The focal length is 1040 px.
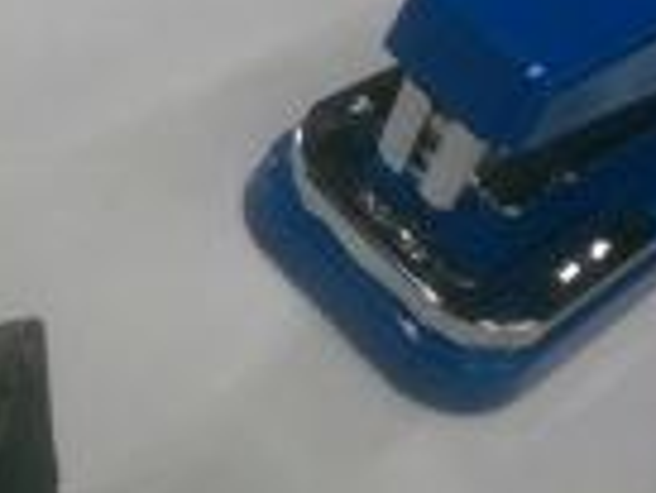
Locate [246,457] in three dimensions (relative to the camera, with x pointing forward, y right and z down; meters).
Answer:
(0.149, -0.012, 0.031)

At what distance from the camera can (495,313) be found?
157mm

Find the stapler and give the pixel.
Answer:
(586, 112)

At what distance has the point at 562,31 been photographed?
0.139 metres

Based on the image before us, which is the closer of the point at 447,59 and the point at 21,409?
the point at 21,409

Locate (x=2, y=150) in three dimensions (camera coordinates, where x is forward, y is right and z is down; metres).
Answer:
(0.173, -0.055, -0.016)

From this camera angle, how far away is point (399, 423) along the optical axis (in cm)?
15.9

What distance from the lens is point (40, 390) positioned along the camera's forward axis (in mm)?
92

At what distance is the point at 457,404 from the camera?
0.162 metres

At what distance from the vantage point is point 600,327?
18.0 centimetres

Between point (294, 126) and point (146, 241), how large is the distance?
0.103ft

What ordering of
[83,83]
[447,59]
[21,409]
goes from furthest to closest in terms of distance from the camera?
[83,83] → [447,59] → [21,409]

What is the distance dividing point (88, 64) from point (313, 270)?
0.060 m

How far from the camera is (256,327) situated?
0.163 meters

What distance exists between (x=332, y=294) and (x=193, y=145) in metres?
0.040

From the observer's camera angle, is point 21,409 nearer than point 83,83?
Yes

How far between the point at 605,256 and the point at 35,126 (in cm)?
9.7

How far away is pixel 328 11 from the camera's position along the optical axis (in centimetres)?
21.7
